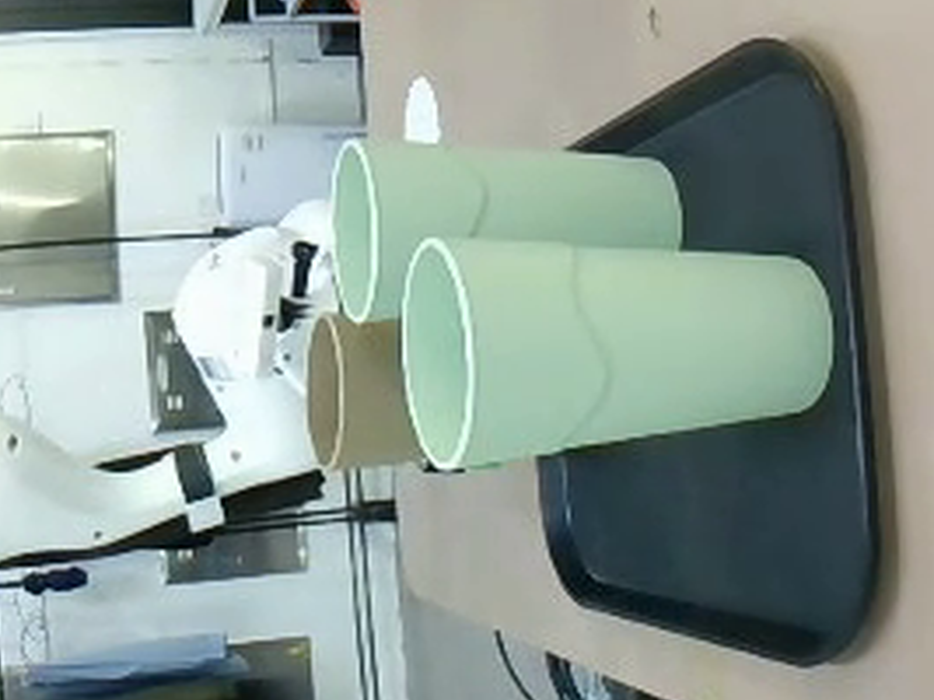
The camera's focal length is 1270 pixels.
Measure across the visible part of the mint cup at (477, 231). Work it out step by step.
Actual span: about 16.7 cm
Opposite edges: (337, 231), (680, 231)
Span in the image = 680 - 337 = 343 px
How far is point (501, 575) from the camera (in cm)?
90.5
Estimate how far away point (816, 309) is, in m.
0.49
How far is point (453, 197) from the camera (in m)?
0.56
